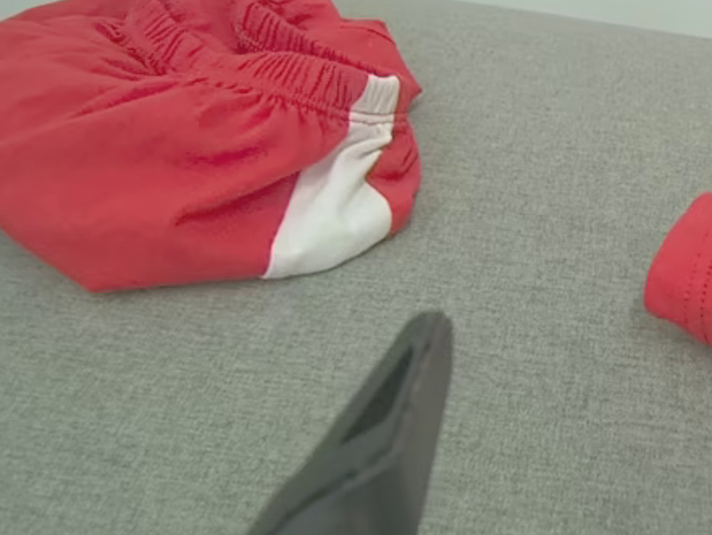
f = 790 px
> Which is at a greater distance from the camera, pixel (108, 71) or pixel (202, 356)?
Pixel (108, 71)
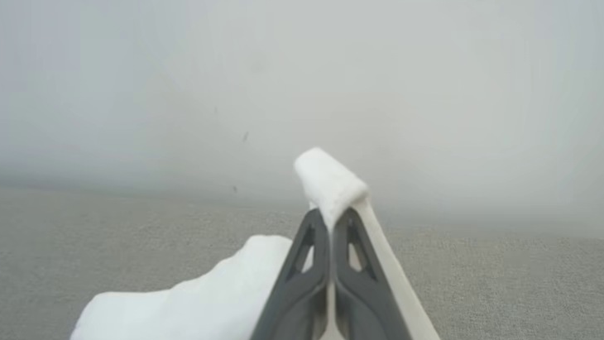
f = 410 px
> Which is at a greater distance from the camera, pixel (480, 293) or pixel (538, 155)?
Pixel (538, 155)
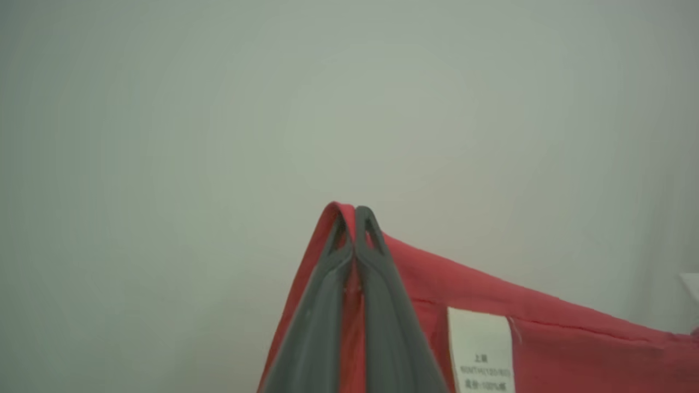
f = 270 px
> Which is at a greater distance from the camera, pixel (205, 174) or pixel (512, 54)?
Pixel (512, 54)
